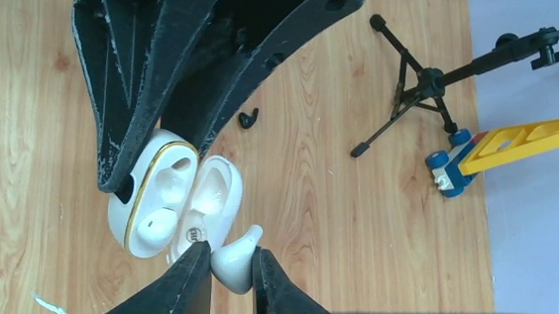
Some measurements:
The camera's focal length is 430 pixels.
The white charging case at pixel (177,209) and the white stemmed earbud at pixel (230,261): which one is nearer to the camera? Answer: white stemmed earbud
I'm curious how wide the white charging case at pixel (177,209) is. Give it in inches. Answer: 1.7
